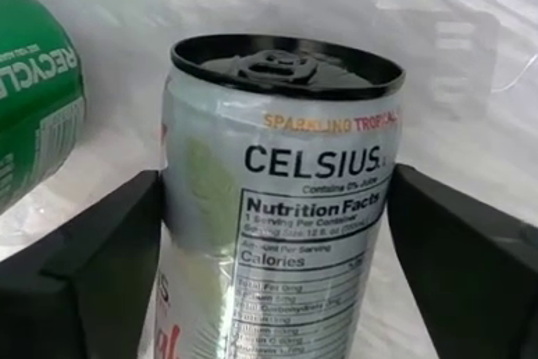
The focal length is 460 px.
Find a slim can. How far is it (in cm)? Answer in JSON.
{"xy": [281, 109], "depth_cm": 8.1}
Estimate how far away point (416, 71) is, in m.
0.13
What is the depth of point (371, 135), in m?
0.09
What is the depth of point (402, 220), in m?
0.10
